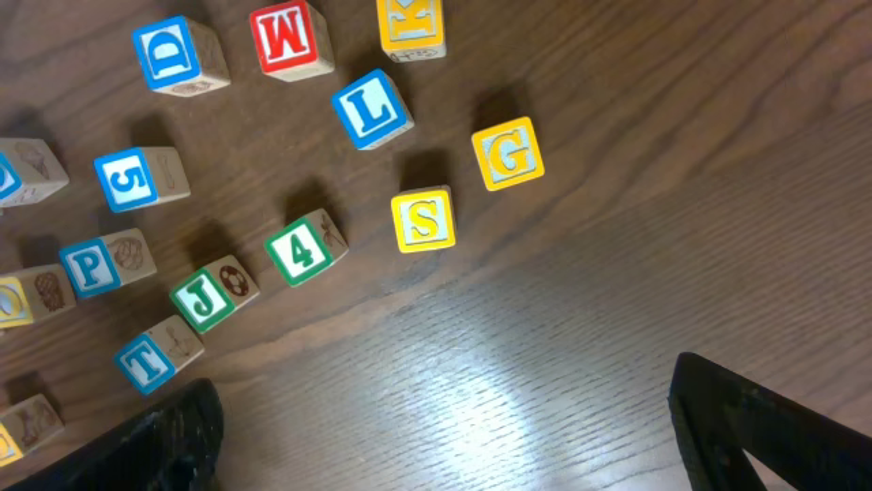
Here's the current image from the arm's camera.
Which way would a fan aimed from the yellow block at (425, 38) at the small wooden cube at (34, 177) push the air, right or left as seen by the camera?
Left.
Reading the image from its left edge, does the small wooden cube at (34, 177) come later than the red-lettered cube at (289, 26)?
No.
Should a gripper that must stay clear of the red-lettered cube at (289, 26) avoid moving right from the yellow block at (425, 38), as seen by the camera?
No.
